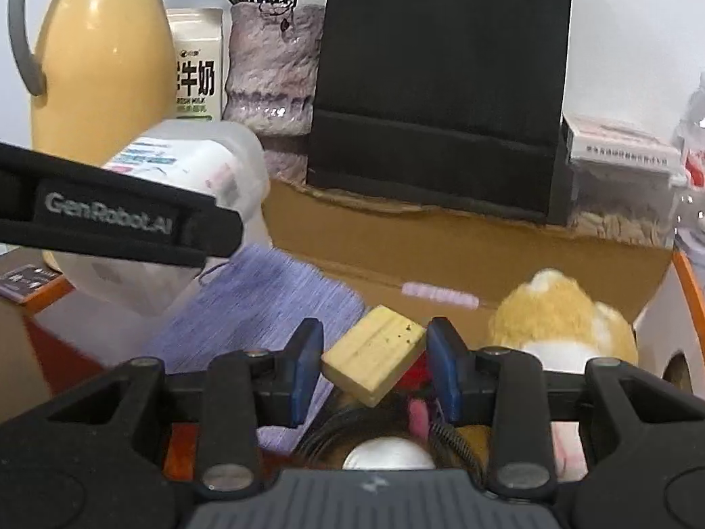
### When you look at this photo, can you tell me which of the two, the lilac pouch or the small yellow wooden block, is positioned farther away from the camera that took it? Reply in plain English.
The lilac pouch is farther.

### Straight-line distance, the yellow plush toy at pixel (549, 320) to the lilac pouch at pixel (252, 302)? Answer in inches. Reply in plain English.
Close to 6.1 in.

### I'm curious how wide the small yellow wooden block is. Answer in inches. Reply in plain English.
About 0.8 in, judging by the image.

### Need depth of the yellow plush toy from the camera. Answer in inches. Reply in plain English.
8.5 in, roughly.

